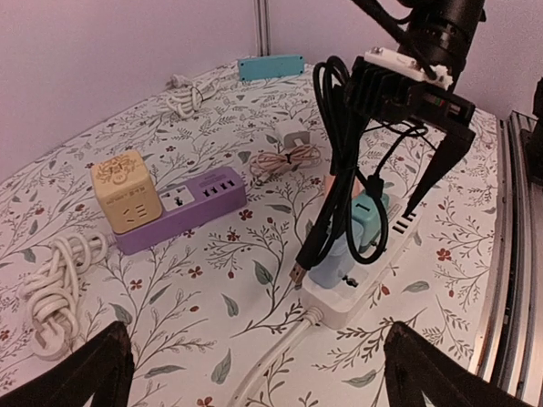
With only the camera's flash as light, would the white power strip near (339, 302) receive more flash light than the purple power strip near (211, 195)? -> Yes.
To focus on the purple power strip near (211, 195) instead of the light blue plug near (337, 265), should a photographer set the lens farther or nearer? -> Farther.
Someone meant to say 'the left one' of the purple power strip near (211, 195) and the light blue plug near (337, 265), as the camera sees them, but said 'the right one' by mistake. Which did they intend, the purple power strip near (211, 195) or the light blue plug near (337, 265)? -> The purple power strip.
Shifting the gripper to the camera's left: is that moving closer to the purple power strip near (211, 195)? -> Yes.
